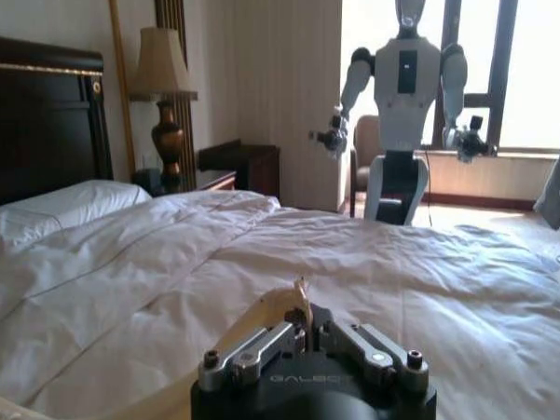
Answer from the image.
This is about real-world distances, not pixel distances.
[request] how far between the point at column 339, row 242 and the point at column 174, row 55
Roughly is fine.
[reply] ~5 ft
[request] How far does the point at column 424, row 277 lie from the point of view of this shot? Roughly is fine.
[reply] ~3 ft
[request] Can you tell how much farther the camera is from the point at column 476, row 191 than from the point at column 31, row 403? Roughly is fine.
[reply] ~10 ft
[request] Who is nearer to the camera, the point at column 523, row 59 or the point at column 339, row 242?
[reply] The point at column 339, row 242
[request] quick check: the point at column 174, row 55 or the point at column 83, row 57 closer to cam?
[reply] The point at column 83, row 57
